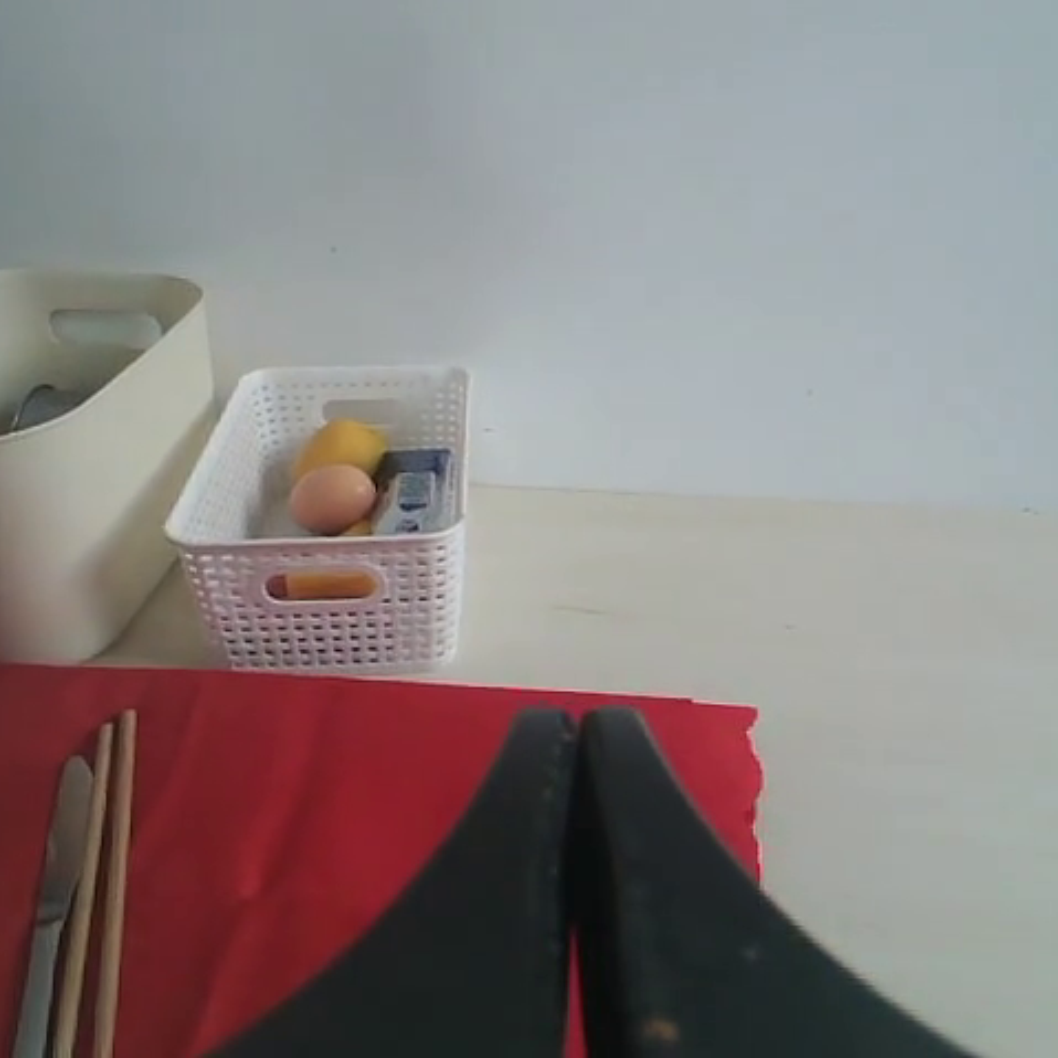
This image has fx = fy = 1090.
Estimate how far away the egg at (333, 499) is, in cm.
66.2
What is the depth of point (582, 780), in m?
0.10
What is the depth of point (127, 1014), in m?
0.40
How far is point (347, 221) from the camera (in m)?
0.67
